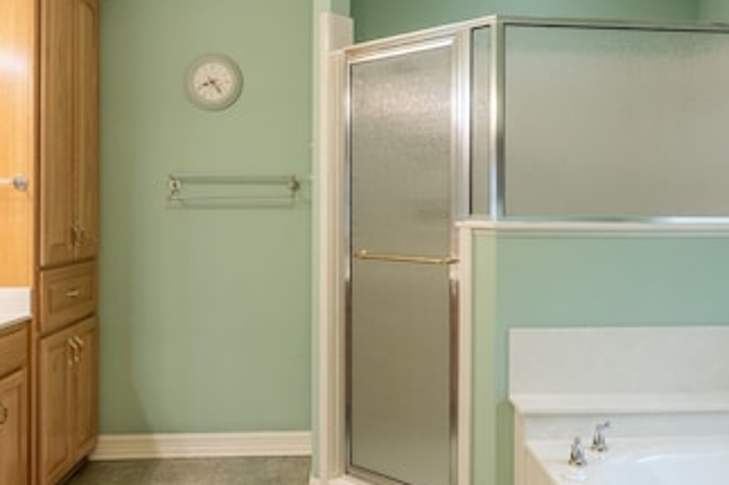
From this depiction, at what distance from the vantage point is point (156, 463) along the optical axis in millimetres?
3392

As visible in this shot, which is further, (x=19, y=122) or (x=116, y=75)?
(x=116, y=75)

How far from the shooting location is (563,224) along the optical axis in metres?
2.29

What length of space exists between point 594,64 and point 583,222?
0.56m

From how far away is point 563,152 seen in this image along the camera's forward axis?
236 cm

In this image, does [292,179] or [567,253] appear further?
[292,179]

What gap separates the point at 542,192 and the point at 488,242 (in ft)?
0.87

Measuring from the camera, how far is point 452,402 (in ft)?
7.92

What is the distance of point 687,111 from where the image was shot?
7.84ft

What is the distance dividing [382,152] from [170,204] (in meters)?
1.33

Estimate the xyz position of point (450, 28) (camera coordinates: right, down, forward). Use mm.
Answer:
(307, -752, 2434)

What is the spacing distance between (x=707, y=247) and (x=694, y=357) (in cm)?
39

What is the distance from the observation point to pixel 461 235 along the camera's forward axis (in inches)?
93.1

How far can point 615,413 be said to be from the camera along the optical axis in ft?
7.08

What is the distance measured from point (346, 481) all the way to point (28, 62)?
2.10 metres

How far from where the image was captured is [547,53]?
2372 mm

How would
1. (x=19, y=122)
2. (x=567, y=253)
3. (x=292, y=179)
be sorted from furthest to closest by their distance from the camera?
1. (x=292, y=179)
2. (x=19, y=122)
3. (x=567, y=253)

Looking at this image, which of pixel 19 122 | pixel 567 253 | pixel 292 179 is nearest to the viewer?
pixel 567 253

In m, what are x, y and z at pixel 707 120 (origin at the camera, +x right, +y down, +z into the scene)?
(1.22, -0.43, 2.39)

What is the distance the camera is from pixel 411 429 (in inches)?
101

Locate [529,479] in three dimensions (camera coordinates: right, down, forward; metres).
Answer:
(0.52, 0.75, 2.10)

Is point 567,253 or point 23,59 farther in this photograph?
point 23,59

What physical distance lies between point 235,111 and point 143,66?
0.50 m
